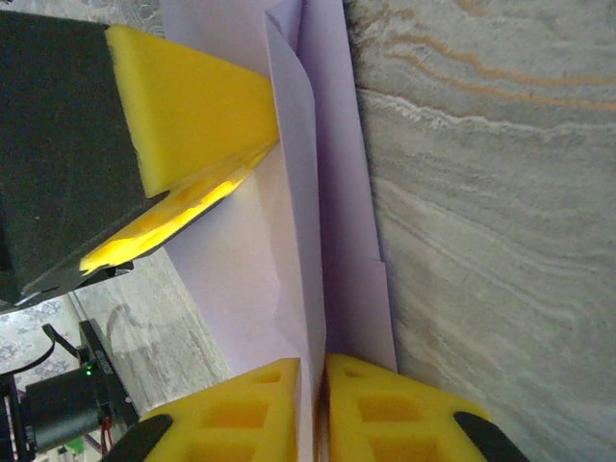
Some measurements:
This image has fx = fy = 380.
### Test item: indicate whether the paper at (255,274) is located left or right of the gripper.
Left, no doubt.

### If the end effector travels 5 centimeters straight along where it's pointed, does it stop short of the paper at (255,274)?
No.

